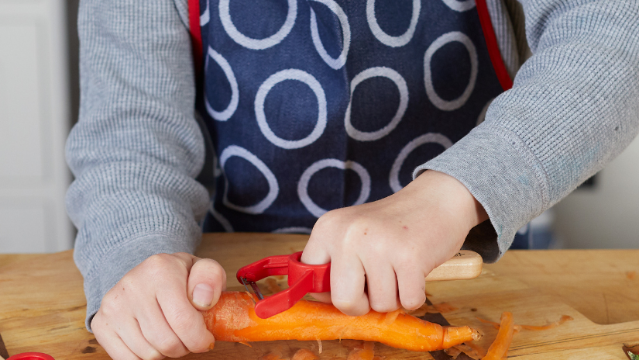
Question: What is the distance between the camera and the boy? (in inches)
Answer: 42

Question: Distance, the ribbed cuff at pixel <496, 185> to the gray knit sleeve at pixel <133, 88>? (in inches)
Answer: 13

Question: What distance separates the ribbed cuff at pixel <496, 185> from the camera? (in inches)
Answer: 34

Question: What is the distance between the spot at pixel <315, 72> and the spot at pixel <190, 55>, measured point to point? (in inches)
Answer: 4

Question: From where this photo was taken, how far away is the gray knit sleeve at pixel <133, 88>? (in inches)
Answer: 41

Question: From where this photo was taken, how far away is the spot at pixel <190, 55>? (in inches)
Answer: 43

